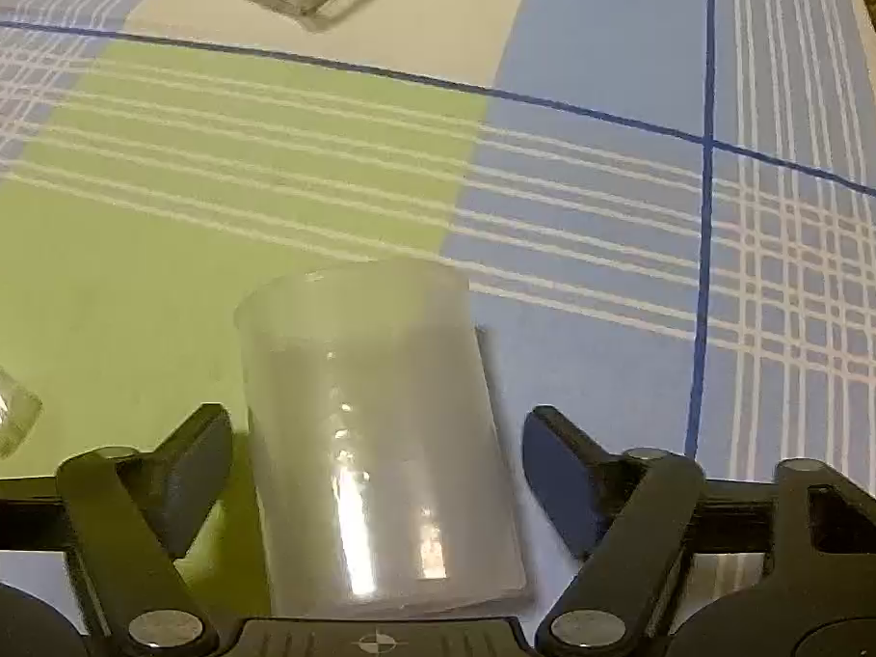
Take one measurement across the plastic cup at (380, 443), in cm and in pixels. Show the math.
Physical size: about 4.7 cm
Endpoints: (252, 461), (498, 428)
Size in pixels = sqrt((498 - 252)^2 + (461 - 428)^2) = 248 px
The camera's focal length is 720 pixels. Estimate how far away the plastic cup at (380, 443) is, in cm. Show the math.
Distance from the camera = focal length * physical size / size in pixels = 720 * 4.7 / 248 = 13.6 cm
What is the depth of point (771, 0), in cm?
26.9
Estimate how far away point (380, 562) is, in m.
0.114
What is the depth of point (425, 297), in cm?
13.9
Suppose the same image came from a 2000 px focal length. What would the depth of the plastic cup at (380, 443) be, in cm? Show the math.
Distance from the camera = focal length * physical size / size in pixels = 2000 * 4.7 / 248 = 37.9 cm
